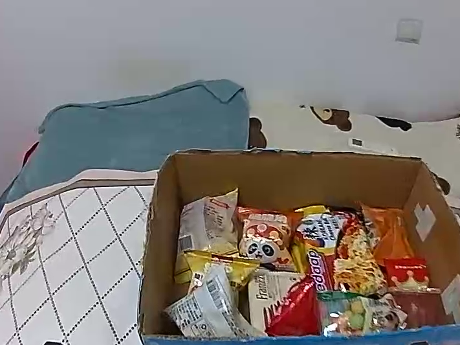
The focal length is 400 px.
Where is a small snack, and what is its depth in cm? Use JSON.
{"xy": [208, 220], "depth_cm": 48.3}
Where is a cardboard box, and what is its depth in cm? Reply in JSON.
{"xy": [269, 179], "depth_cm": 50.4}
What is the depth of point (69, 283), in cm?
46.7
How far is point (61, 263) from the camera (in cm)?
49.0
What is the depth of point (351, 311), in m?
0.402
